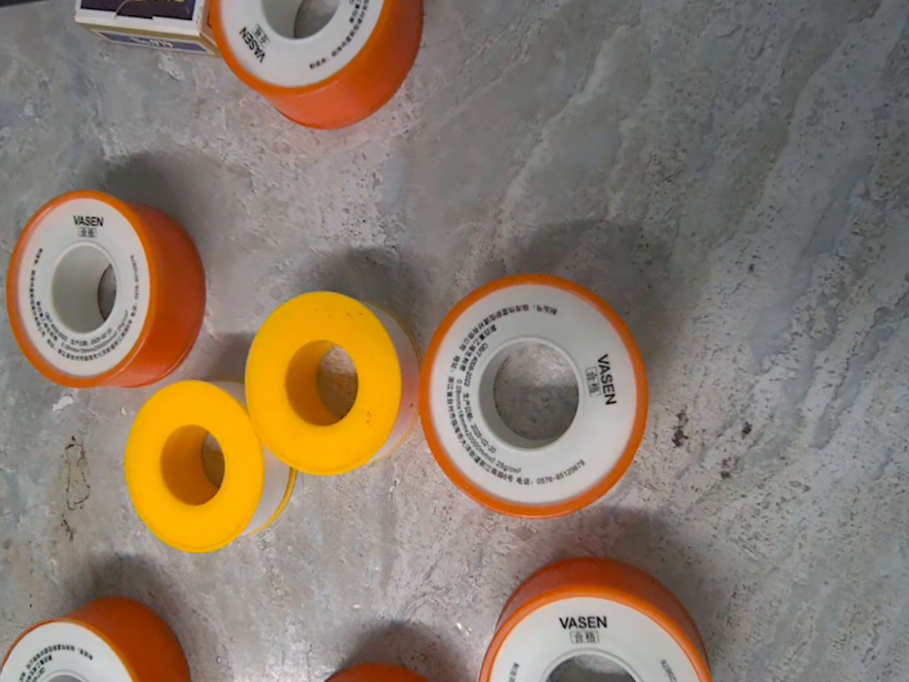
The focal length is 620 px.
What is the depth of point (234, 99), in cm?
23.8
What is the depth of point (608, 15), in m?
0.200
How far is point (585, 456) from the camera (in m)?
0.183
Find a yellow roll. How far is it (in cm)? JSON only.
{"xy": [315, 322], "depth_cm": 20.5}
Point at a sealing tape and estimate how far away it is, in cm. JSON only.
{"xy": [96, 661], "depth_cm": 23.1}
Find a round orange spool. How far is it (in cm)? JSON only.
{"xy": [90, 238], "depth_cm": 22.9}
